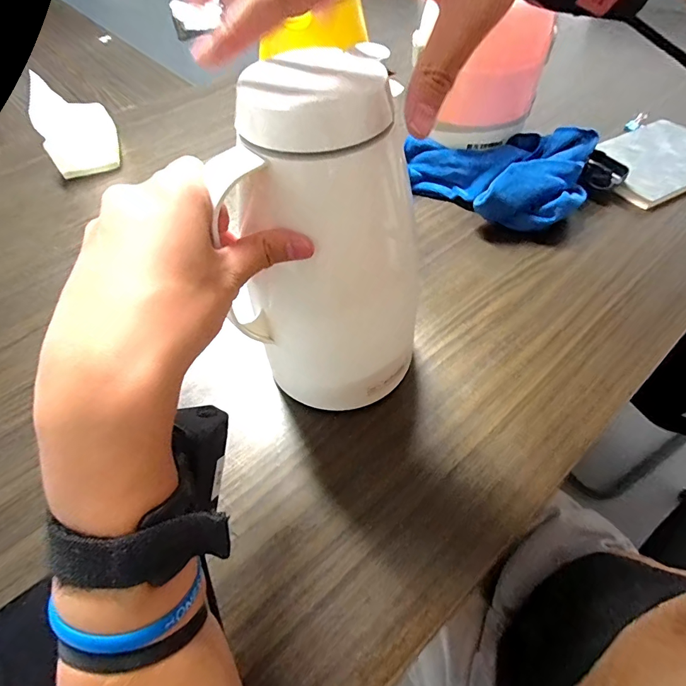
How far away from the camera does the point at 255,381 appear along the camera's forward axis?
406 mm

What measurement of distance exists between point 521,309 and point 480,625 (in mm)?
361

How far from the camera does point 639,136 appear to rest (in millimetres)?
629

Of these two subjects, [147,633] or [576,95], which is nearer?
[147,633]

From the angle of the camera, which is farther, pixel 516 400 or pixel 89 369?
pixel 516 400

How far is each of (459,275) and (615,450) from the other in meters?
0.926

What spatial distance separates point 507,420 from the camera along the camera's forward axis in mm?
373

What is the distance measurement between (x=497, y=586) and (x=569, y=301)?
350 mm

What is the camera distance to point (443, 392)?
396mm

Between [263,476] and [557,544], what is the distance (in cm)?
39.6

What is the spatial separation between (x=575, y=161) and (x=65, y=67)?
3.725 ft

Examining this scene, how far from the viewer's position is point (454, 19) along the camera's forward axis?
0.592 ft

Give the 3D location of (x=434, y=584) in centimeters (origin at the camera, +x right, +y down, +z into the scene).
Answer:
(7.0, 18.4, 30.0)

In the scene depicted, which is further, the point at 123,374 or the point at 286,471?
the point at 286,471

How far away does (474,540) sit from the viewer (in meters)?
0.317

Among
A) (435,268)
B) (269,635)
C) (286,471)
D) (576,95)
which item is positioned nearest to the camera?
(269,635)

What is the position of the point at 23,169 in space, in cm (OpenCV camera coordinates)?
(-52.9, -28.7, 65.0)

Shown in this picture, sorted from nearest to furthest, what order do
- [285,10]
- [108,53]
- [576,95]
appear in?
1. [285,10]
2. [576,95]
3. [108,53]

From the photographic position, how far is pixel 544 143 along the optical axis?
532 mm

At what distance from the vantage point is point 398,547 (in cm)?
31.5

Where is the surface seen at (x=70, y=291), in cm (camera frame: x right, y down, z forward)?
(-11.3, -2.1, 16.4)

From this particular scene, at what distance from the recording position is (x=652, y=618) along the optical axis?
31.3 centimetres

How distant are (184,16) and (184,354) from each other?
123.4 centimetres
